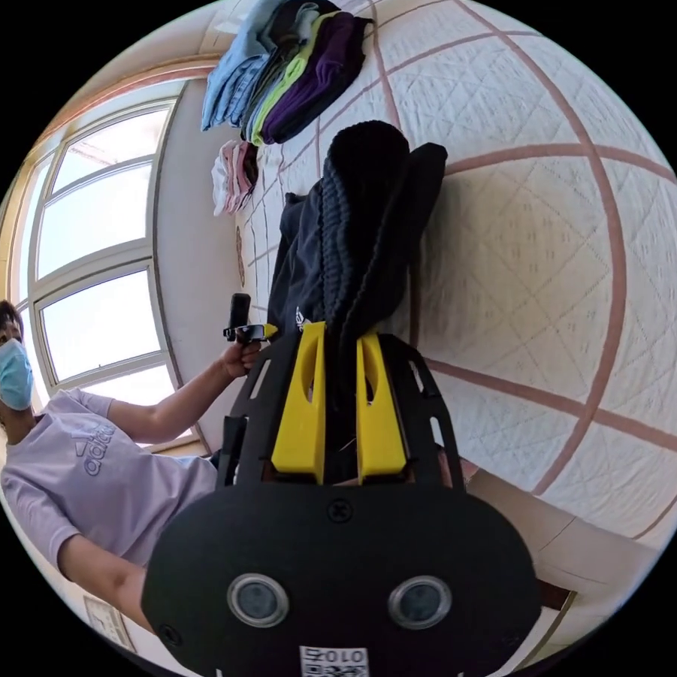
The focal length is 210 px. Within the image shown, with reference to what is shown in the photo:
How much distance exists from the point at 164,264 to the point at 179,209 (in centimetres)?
36.7

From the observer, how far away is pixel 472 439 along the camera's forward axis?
189mm

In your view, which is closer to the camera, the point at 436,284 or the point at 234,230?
the point at 436,284

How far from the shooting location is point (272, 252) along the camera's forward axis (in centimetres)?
63.5

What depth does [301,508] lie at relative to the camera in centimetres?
4.3

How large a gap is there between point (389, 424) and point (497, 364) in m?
0.15

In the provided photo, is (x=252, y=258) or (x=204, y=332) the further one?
(x=204, y=332)

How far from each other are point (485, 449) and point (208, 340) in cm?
148.3

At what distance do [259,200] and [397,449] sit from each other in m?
0.90

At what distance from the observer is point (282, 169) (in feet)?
1.55

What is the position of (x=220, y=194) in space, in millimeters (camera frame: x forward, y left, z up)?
(761, 542, 663)

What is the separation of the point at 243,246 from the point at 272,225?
50.8cm

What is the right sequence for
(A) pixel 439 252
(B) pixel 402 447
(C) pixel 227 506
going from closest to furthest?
(C) pixel 227 506, (B) pixel 402 447, (A) pixel 439 252

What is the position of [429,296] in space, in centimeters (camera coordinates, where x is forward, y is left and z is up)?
(21.1, -9.7, 4.6)

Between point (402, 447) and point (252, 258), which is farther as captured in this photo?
point (252, 258)

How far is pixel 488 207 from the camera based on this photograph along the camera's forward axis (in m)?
0.14

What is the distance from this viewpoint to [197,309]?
1.18m

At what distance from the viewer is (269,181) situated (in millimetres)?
569

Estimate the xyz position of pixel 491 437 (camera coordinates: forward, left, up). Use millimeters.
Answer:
(169, -159, -101)

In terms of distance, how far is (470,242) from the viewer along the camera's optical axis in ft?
0.53

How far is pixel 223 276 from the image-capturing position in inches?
47.71

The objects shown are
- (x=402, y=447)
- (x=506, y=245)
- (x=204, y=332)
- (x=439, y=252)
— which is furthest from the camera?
(x=204, y=332)

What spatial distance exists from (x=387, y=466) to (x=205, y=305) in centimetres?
145.4
